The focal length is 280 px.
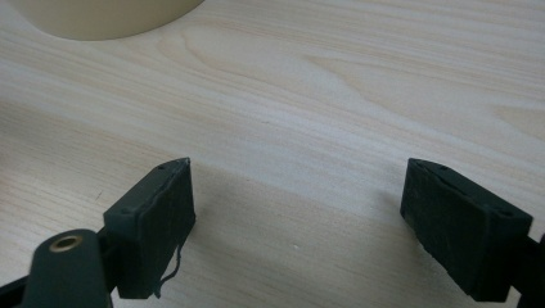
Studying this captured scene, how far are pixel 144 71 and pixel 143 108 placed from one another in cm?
2.3

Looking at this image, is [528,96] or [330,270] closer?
[330,270]

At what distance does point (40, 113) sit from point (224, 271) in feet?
0.377

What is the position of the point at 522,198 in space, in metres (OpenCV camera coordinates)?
(0.093, 0.017, 0.103)

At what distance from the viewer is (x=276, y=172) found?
0.112m

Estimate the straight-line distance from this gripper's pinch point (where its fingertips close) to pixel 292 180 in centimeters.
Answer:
0.5

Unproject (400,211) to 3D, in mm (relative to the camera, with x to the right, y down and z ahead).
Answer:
(47, 21, 103)

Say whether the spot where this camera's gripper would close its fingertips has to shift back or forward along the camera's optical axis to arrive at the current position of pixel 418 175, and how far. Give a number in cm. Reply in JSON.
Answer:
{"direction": "back", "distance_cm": 3.2}

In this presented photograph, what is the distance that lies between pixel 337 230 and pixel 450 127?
2.64 inches

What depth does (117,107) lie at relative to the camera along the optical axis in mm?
130

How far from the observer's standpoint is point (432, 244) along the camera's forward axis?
7.5 cm

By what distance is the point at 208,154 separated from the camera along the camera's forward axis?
117 millimetres

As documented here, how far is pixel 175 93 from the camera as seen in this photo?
0.132 meters

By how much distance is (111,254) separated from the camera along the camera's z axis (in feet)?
0.188

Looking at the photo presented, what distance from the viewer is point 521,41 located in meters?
0.138

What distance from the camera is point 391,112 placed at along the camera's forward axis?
0.122 meters

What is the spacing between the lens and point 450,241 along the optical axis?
0.225ft

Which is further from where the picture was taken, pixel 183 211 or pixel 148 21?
pixel 148 21

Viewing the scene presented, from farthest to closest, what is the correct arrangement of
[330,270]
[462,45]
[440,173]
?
[462,45] > [330,270] > [440,173]

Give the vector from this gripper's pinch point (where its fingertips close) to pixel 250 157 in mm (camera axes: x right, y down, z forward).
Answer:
(-18, -5, 3)

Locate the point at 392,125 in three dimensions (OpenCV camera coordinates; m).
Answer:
(0.052, -0.012, 0.119)

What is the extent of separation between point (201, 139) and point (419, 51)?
4.48 inches

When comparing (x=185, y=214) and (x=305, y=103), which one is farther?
(x=305, y=103)

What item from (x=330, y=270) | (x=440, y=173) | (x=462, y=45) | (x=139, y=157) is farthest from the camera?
(x=462, y=45)

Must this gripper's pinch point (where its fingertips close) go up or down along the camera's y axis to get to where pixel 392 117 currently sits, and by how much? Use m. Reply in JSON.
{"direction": "up", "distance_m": 0.022}

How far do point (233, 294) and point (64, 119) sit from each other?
109 mm
